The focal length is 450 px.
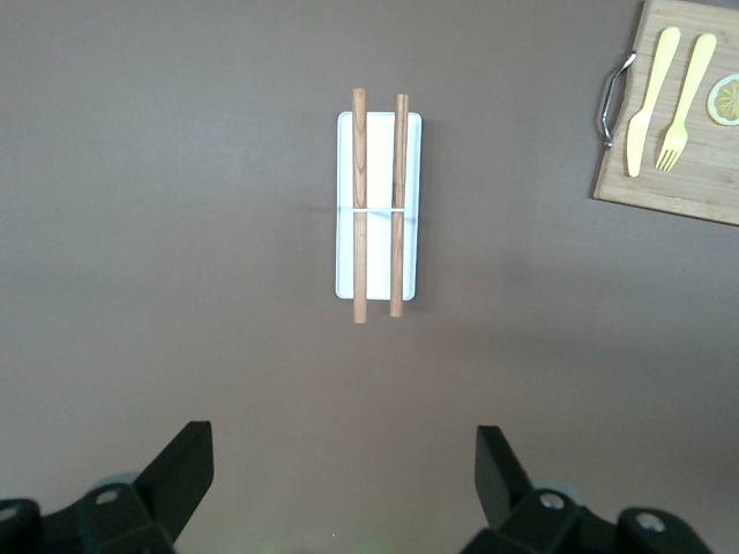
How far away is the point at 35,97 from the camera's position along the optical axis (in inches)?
22.77

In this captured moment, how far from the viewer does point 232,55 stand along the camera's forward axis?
0.56 meters

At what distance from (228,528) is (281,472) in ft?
0.42

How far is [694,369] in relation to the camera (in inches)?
24.27

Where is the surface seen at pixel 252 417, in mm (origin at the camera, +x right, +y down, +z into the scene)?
(-175, 196, 648)

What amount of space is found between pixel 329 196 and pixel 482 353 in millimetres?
299

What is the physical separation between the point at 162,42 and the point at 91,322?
1.283ft

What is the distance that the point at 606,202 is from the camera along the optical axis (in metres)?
0.58

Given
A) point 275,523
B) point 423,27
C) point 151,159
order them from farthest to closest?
point 275,523, point 151,159, point 423,27

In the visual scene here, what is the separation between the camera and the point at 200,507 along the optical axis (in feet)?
2.22

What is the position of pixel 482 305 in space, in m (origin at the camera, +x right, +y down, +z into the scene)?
(0.148, 0.032, 0.610)

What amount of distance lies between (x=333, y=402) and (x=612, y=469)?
16.43 inches

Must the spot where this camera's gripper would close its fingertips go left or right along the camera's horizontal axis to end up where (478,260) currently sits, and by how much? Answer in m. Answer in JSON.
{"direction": "right", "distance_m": 0.151}

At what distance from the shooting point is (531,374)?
0.62 meters

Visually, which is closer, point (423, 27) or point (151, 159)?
point (423, 27)

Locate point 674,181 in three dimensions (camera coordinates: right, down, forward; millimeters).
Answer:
(382, -127, 562)

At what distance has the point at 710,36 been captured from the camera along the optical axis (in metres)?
0.53

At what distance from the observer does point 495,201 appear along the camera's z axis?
585 millimetres

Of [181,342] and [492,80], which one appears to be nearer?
[492,80]

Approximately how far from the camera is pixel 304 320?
2.036 feet

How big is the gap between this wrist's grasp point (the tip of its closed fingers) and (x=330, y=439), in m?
0.52

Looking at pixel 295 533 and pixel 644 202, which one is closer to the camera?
pixel 644 202

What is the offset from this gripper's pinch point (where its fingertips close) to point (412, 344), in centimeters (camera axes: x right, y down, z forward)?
(6.5, 2.5, 45.8)

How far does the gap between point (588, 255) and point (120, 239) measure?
633 mm

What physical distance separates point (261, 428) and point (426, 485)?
0.842 ft

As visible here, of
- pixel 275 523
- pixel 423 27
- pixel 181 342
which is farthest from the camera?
pixel 275 523

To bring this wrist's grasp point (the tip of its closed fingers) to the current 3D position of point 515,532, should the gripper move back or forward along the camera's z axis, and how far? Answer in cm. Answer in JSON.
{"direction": "back", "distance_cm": 7.1}
